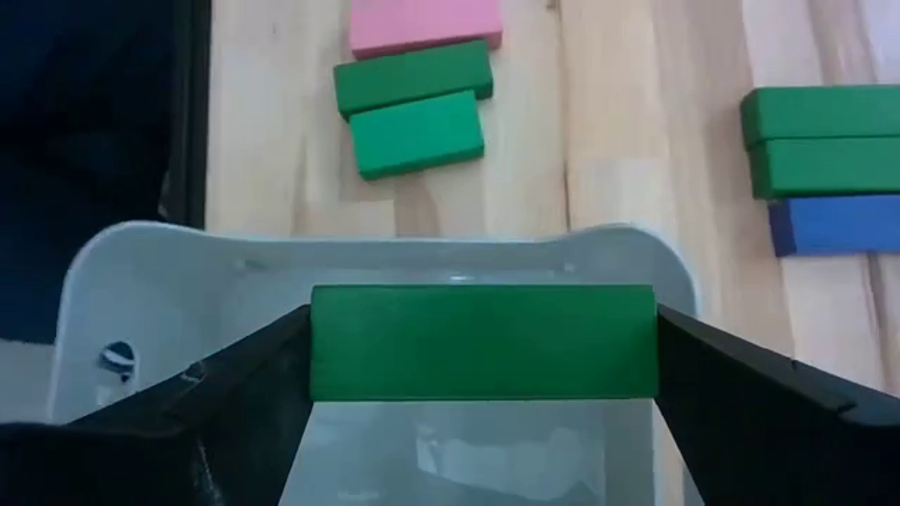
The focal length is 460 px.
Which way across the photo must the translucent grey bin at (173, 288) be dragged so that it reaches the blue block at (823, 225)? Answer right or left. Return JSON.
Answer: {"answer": "right"}
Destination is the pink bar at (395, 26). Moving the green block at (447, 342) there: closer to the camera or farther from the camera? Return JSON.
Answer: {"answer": "farther"}
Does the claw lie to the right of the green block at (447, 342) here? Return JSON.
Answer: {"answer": true}
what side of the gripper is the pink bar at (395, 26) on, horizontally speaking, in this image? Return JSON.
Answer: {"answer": "left"}
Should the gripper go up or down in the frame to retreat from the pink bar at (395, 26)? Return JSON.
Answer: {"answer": "down"}
